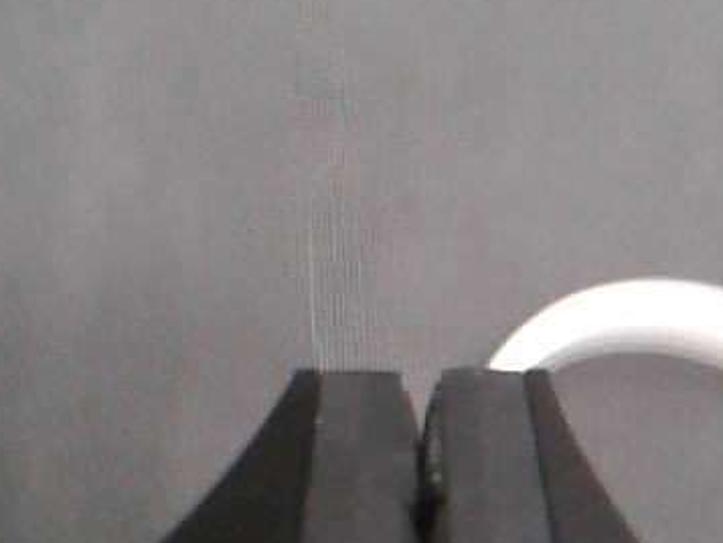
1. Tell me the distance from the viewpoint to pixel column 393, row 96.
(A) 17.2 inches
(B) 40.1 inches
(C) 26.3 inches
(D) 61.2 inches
A
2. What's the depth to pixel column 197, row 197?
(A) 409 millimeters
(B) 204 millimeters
A
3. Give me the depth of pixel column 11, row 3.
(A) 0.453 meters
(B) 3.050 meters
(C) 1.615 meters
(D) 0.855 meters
A
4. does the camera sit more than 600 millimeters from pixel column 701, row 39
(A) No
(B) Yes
A
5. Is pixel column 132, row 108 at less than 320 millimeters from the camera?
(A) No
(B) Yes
A
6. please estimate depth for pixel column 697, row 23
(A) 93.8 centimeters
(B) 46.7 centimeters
B
